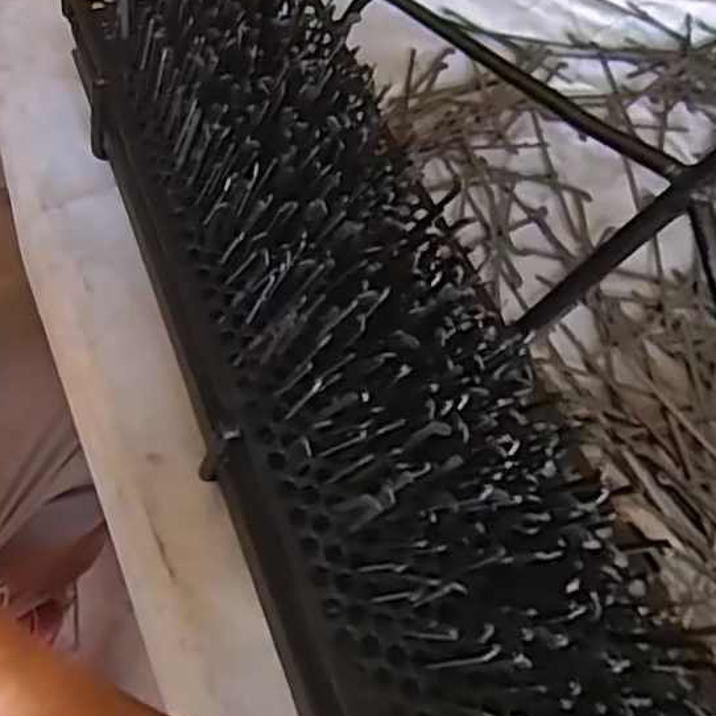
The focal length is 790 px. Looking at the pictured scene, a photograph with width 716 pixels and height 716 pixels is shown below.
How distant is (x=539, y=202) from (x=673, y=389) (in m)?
0.142

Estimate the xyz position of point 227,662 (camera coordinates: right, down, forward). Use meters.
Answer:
(-0.064, 0.135, 0.389)

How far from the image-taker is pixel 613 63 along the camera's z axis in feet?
2.063

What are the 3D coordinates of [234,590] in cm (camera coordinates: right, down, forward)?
(-6.4, 10.8, 40.1)

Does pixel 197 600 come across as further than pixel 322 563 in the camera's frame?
Yes

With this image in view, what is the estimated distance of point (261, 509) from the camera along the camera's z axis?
34.8cm

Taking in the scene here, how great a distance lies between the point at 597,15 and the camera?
64.5 centimetres

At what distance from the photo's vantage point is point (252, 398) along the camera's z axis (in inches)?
14.09

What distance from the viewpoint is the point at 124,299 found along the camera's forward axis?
44.3 centimetres

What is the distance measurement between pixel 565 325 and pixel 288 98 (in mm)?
238

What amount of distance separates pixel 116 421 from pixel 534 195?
1.051ft

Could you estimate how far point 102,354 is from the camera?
42.7 centimetres

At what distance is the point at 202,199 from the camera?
14.77 inches

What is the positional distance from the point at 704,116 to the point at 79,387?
0.498m

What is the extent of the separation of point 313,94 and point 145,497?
0.219m

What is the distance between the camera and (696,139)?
0.616m

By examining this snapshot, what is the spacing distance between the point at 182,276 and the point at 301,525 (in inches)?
5.09

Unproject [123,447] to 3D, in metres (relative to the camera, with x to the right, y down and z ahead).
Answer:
(-0.125, 0.045, 0.412)

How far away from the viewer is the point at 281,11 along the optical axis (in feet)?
1.309

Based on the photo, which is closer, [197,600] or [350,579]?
[350,579]
